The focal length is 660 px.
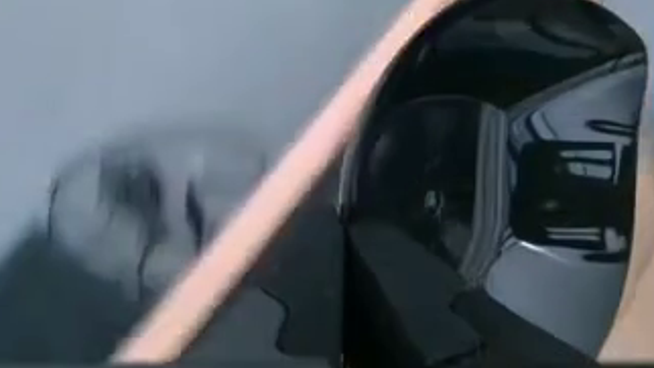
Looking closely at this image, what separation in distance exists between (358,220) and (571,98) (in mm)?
53

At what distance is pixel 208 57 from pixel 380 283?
4.109ft

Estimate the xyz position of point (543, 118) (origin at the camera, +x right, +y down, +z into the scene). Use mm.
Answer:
(40, -12, 125)

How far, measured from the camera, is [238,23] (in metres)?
1.31

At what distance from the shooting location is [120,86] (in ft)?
4.09

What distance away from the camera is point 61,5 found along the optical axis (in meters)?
1.29

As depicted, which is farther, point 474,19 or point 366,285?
point 474,19

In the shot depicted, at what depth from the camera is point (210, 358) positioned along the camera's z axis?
6.1 centimetres

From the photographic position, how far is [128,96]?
4.079 feet

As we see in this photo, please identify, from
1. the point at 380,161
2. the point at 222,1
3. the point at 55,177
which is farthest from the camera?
the point at 222,1

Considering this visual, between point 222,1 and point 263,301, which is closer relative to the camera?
point 263,301

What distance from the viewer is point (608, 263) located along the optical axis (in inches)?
5.09

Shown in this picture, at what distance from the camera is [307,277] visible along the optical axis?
7.9 cm

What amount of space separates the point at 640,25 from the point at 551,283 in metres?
0.12

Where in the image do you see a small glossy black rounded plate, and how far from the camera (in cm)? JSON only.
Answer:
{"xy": [535, 167], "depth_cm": 12.6}

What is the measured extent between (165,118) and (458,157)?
1.17 m

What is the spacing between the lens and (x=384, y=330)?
0.08 meters

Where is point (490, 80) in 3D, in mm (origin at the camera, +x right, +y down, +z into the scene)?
(30, -19, 123)
